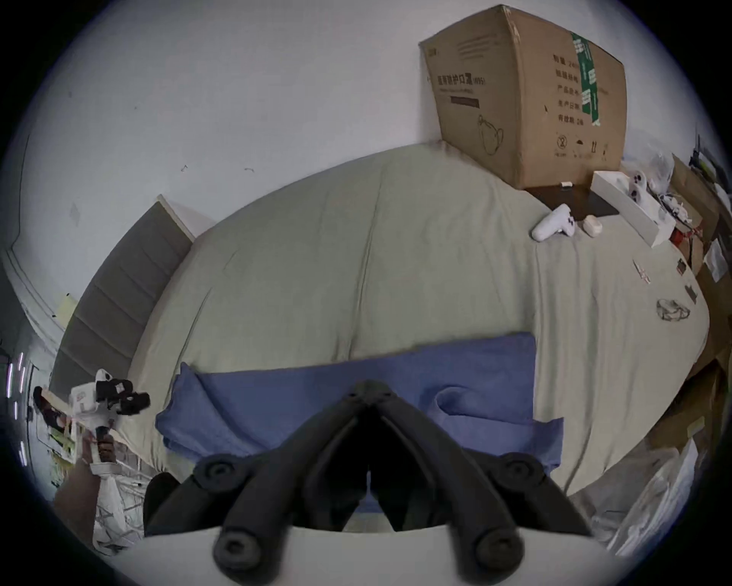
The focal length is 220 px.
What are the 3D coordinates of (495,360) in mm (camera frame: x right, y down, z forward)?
(163, 84, 232)

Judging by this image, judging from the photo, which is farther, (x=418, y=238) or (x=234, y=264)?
(x=234, y=264)

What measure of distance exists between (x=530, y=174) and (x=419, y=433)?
0.649 m

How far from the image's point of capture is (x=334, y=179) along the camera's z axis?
2.531 ft

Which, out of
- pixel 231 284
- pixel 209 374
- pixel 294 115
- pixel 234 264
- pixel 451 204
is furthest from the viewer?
pixel 294 115

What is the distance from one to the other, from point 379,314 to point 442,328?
9.6 cm

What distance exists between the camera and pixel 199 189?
86.8 centimetres

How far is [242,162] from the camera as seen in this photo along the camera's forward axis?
828mm

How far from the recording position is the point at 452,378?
0.775 ft

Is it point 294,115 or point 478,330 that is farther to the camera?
point 294,115

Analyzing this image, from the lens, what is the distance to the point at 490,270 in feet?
1.042

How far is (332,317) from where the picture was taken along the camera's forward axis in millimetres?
354

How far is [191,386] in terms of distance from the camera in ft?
1.131

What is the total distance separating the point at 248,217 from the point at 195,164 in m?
0.493

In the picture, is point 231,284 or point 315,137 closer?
point 231,284

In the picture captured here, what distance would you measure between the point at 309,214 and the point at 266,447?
60.4cm

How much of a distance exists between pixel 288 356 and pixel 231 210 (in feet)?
3.568

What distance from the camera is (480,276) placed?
31.7 cm

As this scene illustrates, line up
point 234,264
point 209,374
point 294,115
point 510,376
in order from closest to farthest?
point 510,376 → point 209,374 → point 234,264 → point 294,115

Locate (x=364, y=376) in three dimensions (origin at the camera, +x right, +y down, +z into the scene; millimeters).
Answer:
(-2, 109, 272)

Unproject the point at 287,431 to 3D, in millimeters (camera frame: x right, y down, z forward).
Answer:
(-105, 186, 242)

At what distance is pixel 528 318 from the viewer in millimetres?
248

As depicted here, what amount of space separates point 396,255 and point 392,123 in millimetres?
795
